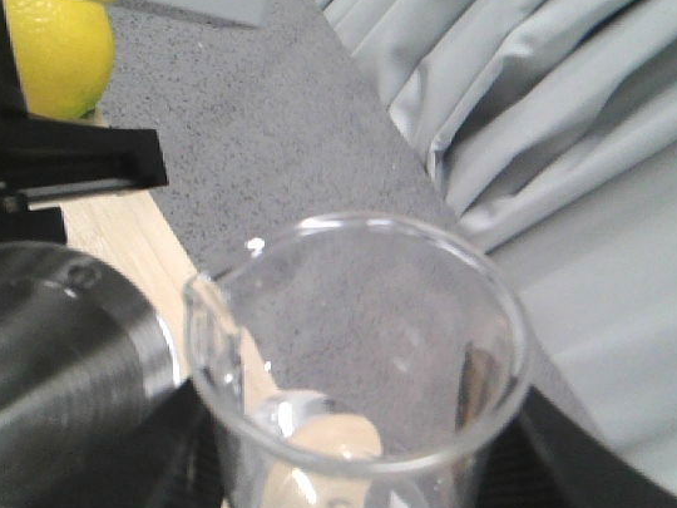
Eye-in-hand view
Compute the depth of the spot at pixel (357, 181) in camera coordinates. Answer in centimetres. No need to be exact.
49 cm.
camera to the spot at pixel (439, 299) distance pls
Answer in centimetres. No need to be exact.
12 cm.
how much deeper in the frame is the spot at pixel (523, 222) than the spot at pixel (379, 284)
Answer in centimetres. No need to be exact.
42 cm.
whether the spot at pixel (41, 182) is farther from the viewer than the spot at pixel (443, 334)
Yes.
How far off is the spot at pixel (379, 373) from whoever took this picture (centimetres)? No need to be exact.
13 cm.
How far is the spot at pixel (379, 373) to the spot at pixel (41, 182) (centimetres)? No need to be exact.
9 cm.
